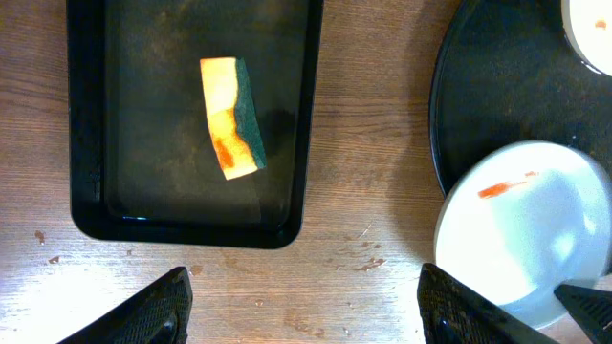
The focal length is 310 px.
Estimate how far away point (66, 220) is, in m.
0.286
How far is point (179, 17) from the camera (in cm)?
26.7
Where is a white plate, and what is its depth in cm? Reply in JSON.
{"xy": [523, 227], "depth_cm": 32.3}
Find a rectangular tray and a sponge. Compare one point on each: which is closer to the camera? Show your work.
Rectangular tray: at (154, 195), depth ≈ 28.9 cm
Sponge: at (230, 108), depth ≈ 24.1 cm
Compare the depths: 24.1 < 28.9
Closer: sponge
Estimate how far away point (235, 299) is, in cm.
31.6
